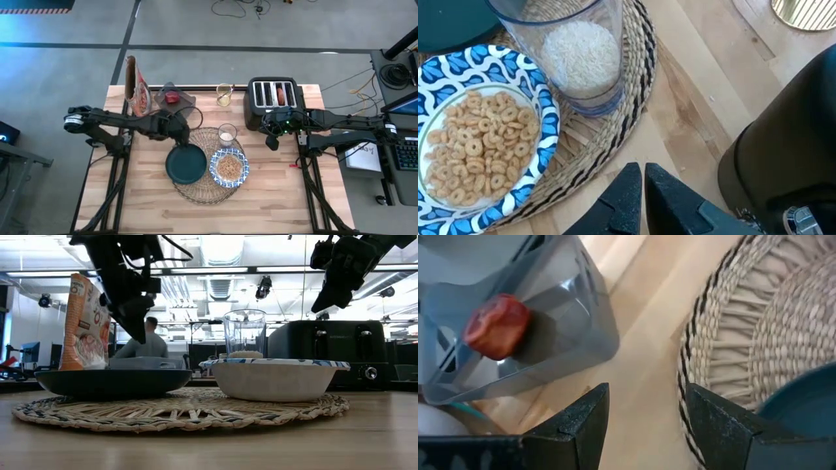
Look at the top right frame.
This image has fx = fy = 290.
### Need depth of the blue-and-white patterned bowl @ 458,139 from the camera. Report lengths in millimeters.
273 millimeters

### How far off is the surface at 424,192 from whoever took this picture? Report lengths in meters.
0.26 meters

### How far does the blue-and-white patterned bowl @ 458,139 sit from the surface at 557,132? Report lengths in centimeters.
11 centimeters

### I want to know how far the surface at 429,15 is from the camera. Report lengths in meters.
0.37 meters

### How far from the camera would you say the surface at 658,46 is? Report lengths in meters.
0.33 meters

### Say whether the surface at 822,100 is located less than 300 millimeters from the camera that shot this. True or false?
true

